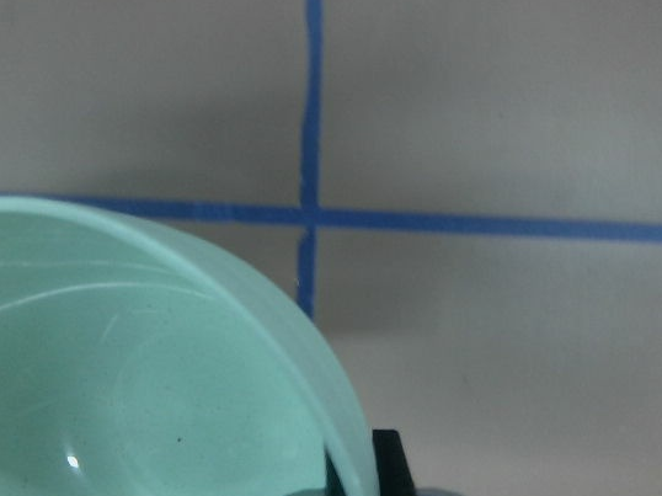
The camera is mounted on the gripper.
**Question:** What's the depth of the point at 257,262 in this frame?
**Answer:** ~28.8 cm

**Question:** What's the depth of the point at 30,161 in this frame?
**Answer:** ~28.2 cm

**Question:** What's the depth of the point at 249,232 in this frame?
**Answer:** ~28.7 cm

